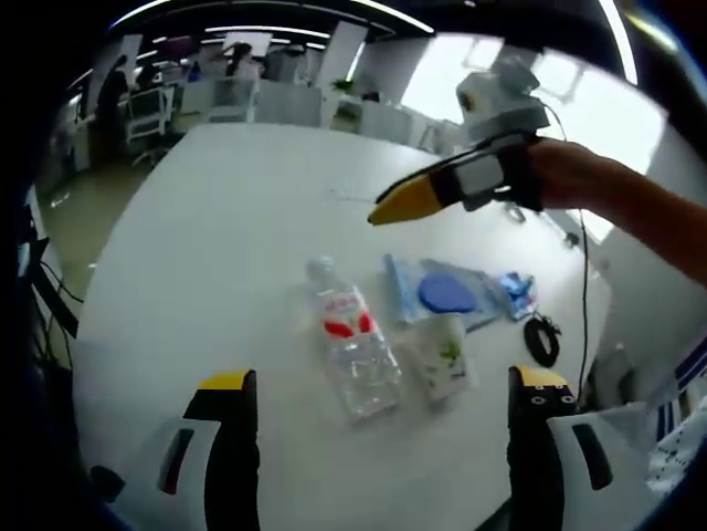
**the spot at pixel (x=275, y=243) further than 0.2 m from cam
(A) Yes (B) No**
A

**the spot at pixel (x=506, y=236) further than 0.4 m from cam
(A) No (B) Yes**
B

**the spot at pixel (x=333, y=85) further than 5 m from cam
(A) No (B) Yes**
A

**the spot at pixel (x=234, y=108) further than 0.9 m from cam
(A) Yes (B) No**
A

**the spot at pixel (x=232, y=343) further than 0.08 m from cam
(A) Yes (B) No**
A

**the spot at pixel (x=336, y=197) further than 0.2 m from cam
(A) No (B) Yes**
B

